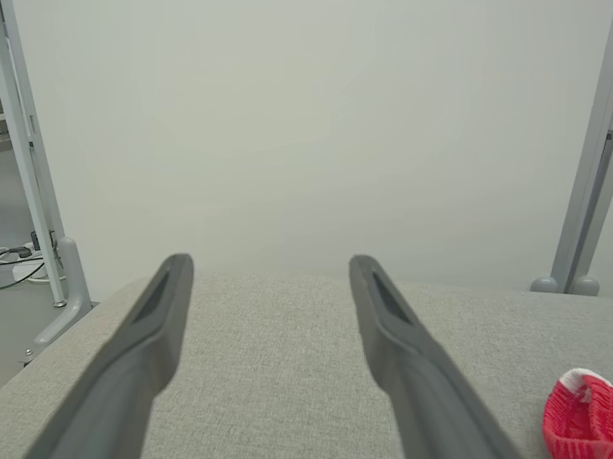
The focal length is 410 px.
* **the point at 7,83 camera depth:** 83.8 cm
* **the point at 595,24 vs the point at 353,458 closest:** the point at 353,458
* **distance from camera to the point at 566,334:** 35.5 cm
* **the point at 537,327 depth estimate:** 36.8 cm
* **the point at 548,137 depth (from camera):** 62.0 cm
